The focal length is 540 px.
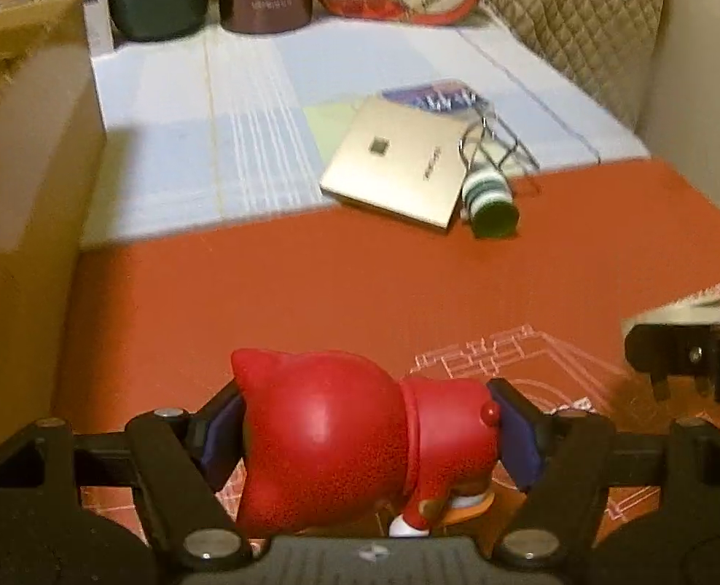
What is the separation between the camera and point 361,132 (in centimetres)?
36.8

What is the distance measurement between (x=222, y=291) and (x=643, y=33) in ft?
2.853

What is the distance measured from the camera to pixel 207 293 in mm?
297

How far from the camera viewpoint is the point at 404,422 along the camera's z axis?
12.4 cm

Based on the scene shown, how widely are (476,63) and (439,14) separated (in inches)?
4.24

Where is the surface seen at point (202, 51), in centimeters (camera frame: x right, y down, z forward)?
(-17.2, -25.7, 52.7)

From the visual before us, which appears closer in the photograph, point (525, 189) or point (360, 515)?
point (360, 515)

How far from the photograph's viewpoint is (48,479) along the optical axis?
0.236 ft

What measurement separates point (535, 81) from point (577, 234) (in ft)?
0.800

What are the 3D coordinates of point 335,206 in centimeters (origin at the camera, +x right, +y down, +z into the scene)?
(-1.6, -5.7, 35.6)

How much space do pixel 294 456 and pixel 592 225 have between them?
310 millimetres

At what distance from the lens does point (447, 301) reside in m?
0.301

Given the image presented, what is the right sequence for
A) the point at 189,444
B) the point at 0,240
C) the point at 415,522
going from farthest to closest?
the point at 0,240, the point at 415,522, the point at 189,444

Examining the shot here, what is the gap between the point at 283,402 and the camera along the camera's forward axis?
0.118 m

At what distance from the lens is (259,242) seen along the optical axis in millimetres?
328

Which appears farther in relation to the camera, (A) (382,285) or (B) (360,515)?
(A) (382,285)

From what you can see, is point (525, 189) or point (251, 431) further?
point (525, 189)

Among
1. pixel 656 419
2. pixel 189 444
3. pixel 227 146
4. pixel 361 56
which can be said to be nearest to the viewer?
pixel 189 444

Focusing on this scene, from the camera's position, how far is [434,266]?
0.321 m

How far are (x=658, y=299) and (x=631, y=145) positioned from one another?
0.644ft

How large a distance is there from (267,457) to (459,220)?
0.867 feet

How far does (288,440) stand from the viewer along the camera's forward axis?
11.4cm

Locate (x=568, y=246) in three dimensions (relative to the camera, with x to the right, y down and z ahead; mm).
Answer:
(137, -29, 339)
